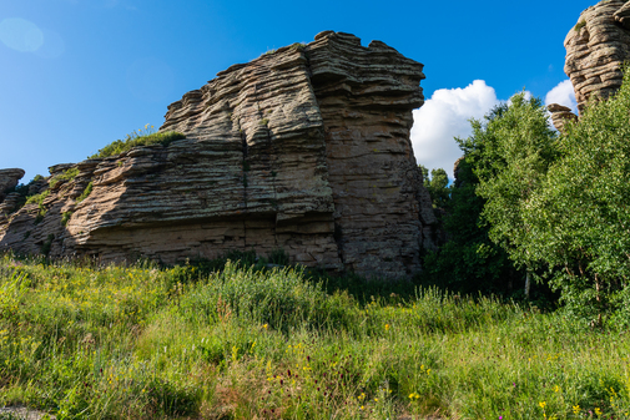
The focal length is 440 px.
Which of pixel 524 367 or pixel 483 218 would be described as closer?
pixel 524 367

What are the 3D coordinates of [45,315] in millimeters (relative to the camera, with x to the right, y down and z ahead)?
(-4681, 1724, 7677)

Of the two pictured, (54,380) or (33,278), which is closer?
(54,380)

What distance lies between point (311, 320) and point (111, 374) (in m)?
5.39

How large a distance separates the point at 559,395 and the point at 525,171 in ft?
49.6

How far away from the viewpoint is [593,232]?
14.5 metres

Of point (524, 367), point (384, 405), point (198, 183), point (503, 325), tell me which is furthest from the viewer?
point (198, 183)

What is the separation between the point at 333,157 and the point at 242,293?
458 inches

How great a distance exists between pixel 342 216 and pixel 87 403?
16840 millimetres

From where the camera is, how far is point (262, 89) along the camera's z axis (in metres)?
20.9

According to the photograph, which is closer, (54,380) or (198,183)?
(54,380)

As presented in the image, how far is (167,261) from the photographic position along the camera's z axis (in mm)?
19111

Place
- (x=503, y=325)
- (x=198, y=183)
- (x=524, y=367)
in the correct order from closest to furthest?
(x=524, y=367)
(x=503, y=325)
(x=198, y=183)

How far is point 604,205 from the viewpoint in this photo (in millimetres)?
14829

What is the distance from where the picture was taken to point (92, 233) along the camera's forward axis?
18860 mm

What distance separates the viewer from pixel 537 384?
604 cm

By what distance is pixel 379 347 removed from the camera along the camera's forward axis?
8.04 metres

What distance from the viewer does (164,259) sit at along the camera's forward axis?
19.1 metres

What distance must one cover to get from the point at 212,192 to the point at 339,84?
822 centimetres

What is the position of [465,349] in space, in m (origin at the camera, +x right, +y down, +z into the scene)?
(2.56, 2.28, 8.59)

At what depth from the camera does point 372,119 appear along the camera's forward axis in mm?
22412

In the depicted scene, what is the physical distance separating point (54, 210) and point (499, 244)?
21057mm

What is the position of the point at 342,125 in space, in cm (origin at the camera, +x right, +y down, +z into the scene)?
(125, -450, 2193)
